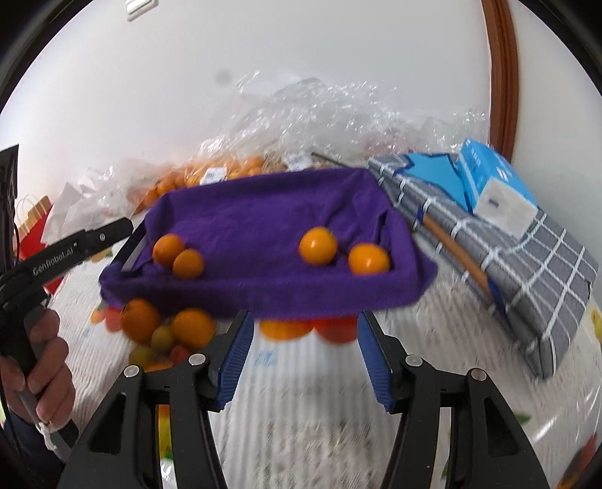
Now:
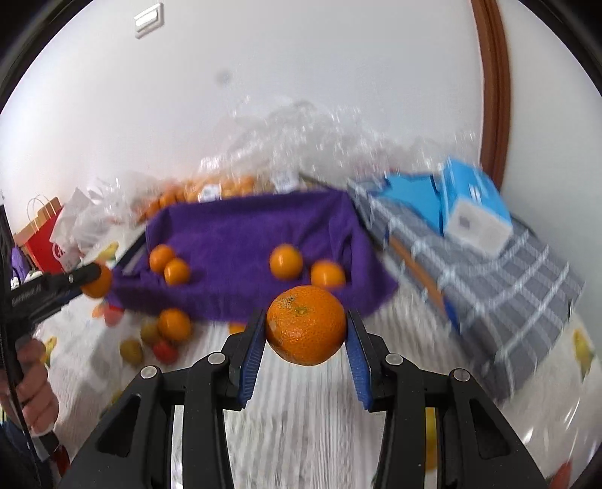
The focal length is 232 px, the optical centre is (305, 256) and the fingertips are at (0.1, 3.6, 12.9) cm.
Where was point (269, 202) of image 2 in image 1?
[282, 183]
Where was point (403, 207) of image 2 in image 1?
[432, 186]
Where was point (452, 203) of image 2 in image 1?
[482, 184]
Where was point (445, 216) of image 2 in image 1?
[473, 196]
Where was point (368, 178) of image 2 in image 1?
[389, 156]
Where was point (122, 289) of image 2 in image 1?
[122, 287]
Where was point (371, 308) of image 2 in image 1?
[417, 294]
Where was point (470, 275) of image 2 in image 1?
[507, 255]
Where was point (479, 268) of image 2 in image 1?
[511, 249]
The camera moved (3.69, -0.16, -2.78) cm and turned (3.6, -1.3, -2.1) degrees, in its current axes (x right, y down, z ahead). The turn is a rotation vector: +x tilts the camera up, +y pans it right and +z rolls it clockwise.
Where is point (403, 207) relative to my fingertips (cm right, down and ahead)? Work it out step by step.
Match in image 1: (432, 186)
Lens distortion: too large to triangulate
Estimated depth ≈ 26.9 cm
Right of the camera ≈ 12.3 cm
Down from the camera ≈ -6.1 cm
From the fingertips = (right, down, depth) - fingertips = (12.3, -6.1, 26.9) - (0.1, 3.6, 12.9) = (12.2, -9.7, 14.0) cm
Between the fingers? no
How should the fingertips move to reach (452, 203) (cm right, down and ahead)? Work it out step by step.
Match in image 1: (482, 184)
Lens distortion: too large to triangulate
Estimated depth ≈ 22.6 cm
Right of the camera ≈ 17.2 cm
Down from the camera ≈ -6.1 cm
From the fingertips = (right, down, depth) - fingertips = (17.2, -6.1, 22.6) - (0.1, 3.6, 12.9) = (17.1, -9.7, 9.7) cm
Between the fingers? no
